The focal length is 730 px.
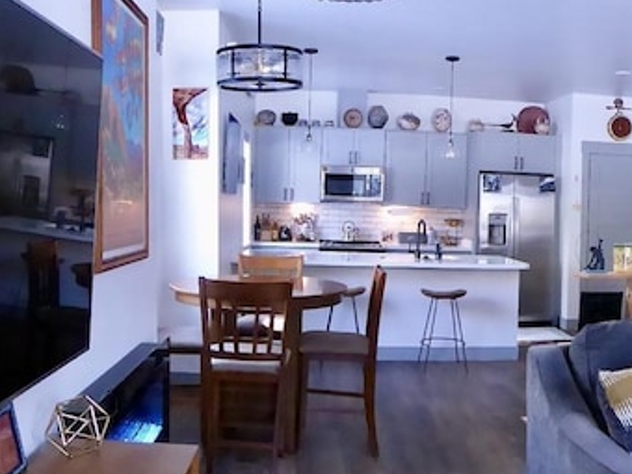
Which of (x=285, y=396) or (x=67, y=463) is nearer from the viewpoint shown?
(x=67, y=463)

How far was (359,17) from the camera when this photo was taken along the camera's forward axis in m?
4.93

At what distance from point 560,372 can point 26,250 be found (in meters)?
1.77

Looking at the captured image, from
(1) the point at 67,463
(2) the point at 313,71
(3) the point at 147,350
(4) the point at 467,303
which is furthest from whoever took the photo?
(2) the point at 313,71

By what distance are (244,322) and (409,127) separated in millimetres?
4131

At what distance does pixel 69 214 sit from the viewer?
5.83 feet

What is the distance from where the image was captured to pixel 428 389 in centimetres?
505

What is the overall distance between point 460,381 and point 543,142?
11.8 ft

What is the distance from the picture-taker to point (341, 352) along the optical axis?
3.73 m

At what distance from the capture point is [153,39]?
3139 millimetres

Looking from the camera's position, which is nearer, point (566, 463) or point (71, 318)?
point (71, 318)

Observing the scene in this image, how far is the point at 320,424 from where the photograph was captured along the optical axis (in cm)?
422

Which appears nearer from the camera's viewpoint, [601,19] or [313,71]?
[601,19]

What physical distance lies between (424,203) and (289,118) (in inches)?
67.6

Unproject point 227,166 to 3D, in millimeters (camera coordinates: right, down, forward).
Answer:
(-647, -523, 5499)

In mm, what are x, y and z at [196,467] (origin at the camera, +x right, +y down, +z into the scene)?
(-310, 601, 1913)

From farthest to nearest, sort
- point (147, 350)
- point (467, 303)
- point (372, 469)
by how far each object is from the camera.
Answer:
1. point (467, 303)
2. point (372, 469)
3. point (147, 350)

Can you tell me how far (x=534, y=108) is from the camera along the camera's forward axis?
804 cm

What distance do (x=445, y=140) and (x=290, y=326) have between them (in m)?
4.81

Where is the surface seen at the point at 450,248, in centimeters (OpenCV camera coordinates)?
(148, 12, 790)

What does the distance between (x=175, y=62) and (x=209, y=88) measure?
0.28 metres

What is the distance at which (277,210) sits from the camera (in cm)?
815

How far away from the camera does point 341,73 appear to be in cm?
701
